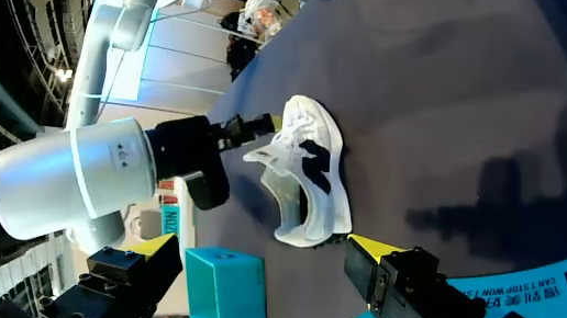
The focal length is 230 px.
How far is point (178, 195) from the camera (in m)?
1.926
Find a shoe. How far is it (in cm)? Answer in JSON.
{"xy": [300, 159], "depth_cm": 37.2}
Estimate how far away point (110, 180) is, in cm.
18.1
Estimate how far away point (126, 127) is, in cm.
20.5
